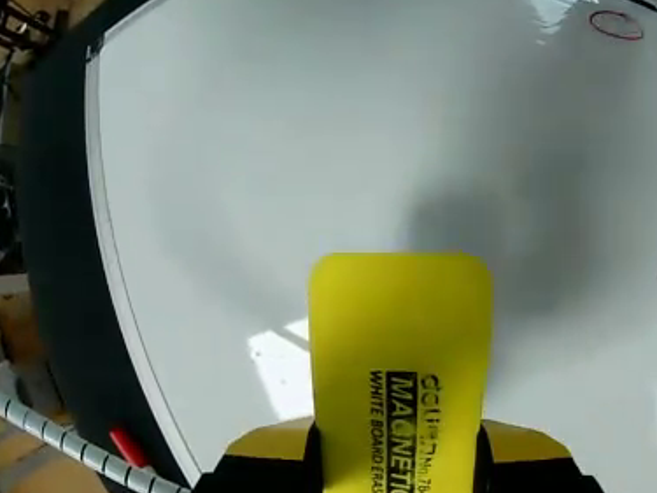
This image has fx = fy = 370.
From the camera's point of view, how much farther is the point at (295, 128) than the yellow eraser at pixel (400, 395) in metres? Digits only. 0.113
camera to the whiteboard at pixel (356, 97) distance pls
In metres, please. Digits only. 0.193
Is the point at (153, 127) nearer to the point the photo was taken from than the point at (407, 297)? No
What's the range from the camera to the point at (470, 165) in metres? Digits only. 0.180
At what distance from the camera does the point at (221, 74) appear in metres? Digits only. 0.213
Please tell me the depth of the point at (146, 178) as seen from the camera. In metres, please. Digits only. 0.224
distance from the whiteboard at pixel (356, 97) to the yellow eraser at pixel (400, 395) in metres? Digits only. 0.160
